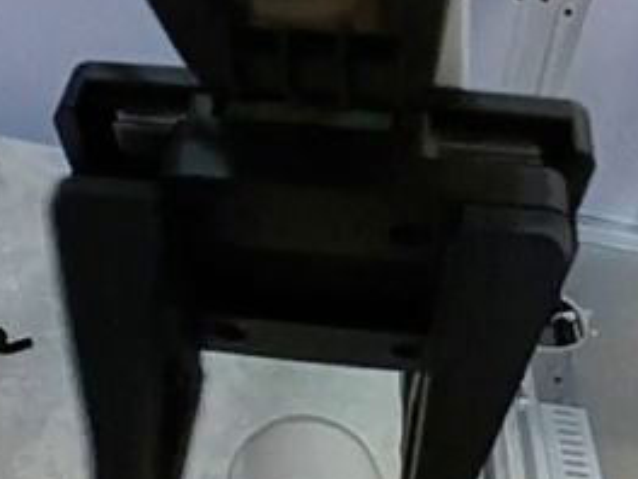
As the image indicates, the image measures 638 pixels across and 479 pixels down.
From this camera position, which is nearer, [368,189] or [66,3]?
[368,189]

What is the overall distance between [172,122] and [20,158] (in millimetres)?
713

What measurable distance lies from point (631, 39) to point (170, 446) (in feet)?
2.51

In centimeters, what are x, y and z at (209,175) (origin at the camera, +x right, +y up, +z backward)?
(-1.8, 1.1, -13.7)

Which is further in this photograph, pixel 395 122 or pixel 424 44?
pixel 395 122

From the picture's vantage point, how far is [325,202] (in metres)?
0.14

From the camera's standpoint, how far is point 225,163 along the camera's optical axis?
5.42 inches

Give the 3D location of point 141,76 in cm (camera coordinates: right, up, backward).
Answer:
(-3.4, 3.0, -15.0)

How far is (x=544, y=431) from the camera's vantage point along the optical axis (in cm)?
58.3

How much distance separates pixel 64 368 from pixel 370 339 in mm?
432

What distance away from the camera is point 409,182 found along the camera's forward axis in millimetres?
134

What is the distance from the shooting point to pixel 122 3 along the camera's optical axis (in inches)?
32.20

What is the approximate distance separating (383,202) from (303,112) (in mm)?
21

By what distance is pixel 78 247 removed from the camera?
133 millimetres

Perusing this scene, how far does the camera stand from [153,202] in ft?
0.44

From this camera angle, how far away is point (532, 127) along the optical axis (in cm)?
14.5

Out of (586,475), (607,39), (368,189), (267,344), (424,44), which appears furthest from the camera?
(607,39)

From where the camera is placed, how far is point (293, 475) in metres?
0.10

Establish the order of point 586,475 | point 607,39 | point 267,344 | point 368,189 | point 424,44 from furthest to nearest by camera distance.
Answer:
point 607,39 → point 586,475 → point 267,344 → point 368,189 → point 424,44

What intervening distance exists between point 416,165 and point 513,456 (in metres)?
0.47

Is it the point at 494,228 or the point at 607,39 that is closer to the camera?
the point at 494,228

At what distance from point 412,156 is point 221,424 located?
1.427ft

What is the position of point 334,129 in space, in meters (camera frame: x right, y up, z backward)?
(0.003, 0.019, -0.140)
